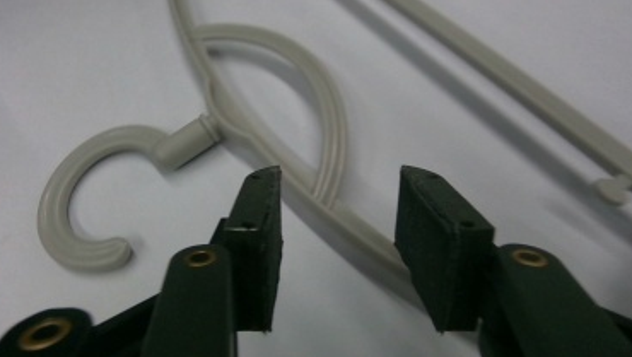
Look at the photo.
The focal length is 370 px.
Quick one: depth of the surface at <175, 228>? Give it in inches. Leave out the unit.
5.7

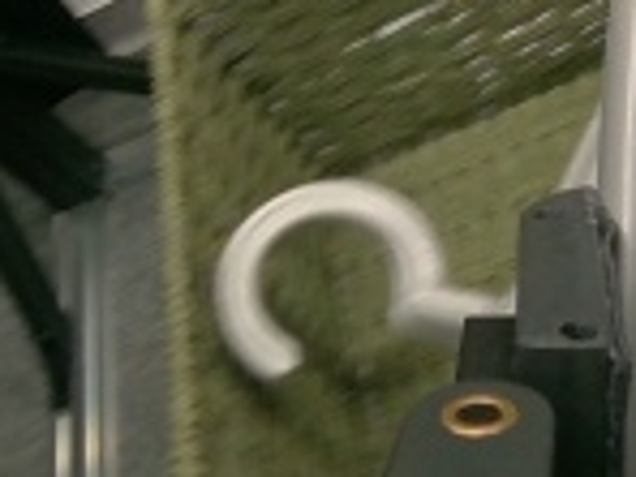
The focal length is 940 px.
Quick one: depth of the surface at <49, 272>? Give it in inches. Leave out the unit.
56.8

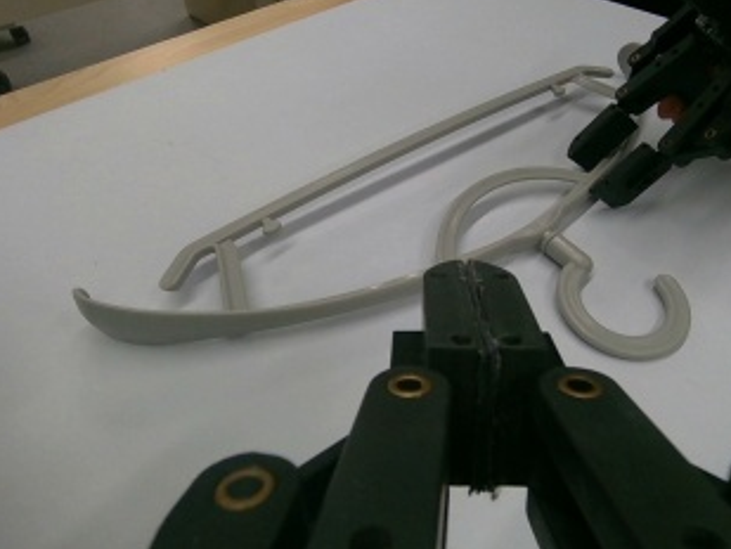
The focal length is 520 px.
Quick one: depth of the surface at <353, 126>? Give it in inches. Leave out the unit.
14.1

